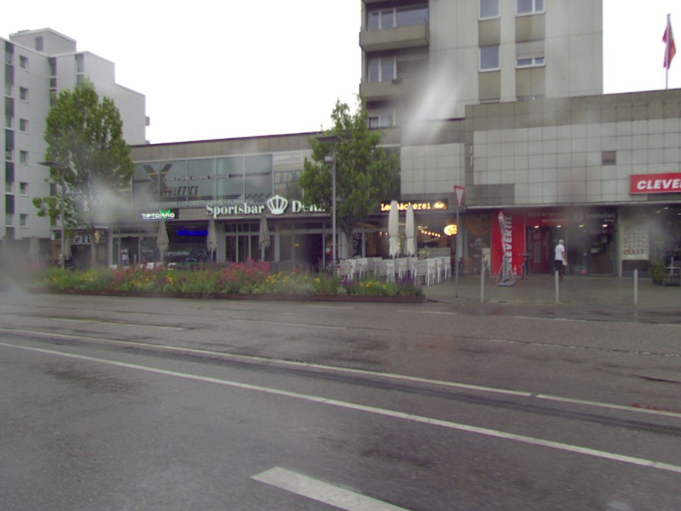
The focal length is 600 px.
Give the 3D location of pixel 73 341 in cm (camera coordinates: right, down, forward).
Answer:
(-478, 150, 1086)

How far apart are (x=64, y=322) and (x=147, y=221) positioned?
74.4 feet

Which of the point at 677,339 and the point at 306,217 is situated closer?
the point at 677,339

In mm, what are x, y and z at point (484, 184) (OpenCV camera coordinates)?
(6537, -3126, 26845)

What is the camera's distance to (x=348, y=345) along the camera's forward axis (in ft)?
32.0

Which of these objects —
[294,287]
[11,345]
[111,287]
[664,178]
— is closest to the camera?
[11,345]

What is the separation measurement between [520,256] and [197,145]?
1980 cm

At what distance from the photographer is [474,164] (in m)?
27.0

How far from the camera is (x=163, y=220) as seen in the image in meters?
35.3

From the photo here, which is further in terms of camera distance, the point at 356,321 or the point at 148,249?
the point at 148,249

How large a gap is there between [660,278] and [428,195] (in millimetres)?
11833

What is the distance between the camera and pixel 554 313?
1449cm

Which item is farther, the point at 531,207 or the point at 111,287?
the point at 531,207

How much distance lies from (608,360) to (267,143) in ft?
92.9

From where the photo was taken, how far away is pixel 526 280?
2568cm

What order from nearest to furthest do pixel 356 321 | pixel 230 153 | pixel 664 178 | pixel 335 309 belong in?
pixel 356 321
pixel 335 309
pixel 664 178
pixel 230 153

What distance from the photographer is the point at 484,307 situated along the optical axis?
16.0m

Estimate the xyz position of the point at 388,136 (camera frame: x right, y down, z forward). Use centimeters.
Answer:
(258, -619, 3179)

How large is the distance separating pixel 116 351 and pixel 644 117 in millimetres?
23290

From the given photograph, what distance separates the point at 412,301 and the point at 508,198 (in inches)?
464

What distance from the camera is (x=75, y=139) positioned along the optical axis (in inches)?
1255

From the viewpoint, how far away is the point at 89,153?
1264 inches

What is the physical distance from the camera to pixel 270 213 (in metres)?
33.2
